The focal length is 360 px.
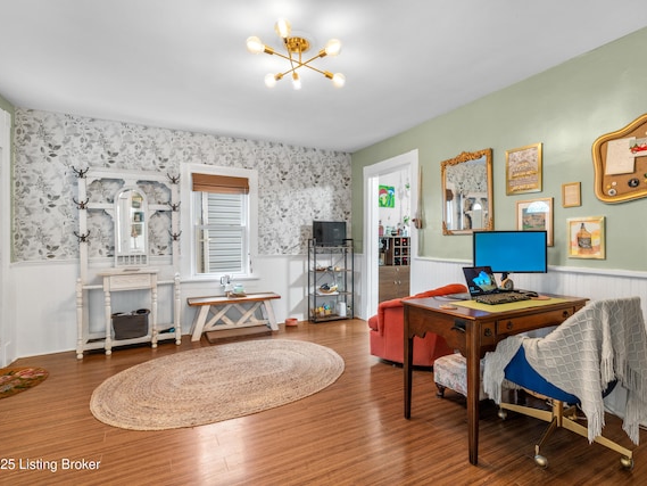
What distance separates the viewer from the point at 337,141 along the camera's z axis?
17.0ft

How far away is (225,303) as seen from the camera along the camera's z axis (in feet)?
15.0

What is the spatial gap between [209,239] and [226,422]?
289 cm

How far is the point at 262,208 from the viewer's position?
17.1 feet

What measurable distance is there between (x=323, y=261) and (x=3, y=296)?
3695 mm

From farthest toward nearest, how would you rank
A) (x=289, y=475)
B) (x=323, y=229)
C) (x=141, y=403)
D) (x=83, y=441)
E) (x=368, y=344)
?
(x=323, y=229), (x=368, y=344), (x=141, y=403), (x=83, y=441), (x=289, y=475)

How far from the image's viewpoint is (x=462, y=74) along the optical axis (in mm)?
3025

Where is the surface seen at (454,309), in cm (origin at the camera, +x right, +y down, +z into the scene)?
(79, 40, 216)

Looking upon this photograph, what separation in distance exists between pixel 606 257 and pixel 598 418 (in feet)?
4.36

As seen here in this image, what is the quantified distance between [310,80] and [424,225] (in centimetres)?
209

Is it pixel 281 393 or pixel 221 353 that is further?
pixel 221 353

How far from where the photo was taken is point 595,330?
1.70 meters

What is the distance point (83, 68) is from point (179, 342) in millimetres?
2902

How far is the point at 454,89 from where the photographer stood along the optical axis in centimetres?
332

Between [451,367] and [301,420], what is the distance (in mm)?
1175

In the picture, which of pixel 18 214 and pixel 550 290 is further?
pixel 18 214

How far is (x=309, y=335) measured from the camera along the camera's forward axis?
467 centimetres

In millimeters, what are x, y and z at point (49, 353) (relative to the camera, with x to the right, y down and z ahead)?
(-2961, 1194, 4047)

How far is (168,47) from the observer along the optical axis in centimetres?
268

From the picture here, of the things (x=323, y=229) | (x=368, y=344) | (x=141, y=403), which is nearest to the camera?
(x=141, y=403)

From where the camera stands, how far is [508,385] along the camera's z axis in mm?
2356

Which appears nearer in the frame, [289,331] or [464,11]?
[464,11]

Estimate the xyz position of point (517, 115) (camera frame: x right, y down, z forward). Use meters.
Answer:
(1.74, -1.14, 3.18)
